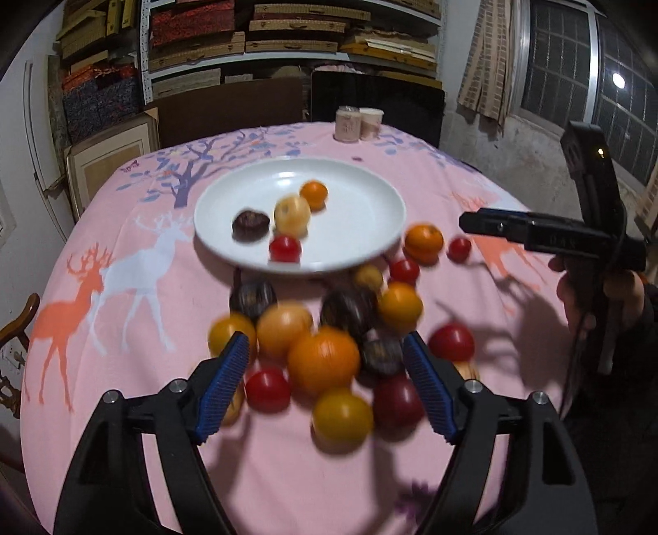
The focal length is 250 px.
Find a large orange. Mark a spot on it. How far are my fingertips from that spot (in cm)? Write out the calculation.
Where the fingertips would meet: at (324, 337), depth ≈ 13.1 cm
Large orange: at (324, 359), depth ≈ 14.6 cm
Ahead = object depth - fingertip depth = 14.6 - 13.1 = 1.5 cm
Right of the fingertips ≈ 0.0 cm
Down from the fingertips ≈ 1.8 cm
Straight-line distance = sqrt(ahead^2 + right^2 + down^2) = sqrt(1.5^2 + 0.0^2 + 1.8^2) = 2.3 cm
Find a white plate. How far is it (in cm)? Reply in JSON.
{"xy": [370, 214], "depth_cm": 32.3}
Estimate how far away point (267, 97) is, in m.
1.14
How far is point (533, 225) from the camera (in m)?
0.12
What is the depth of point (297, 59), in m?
1.09
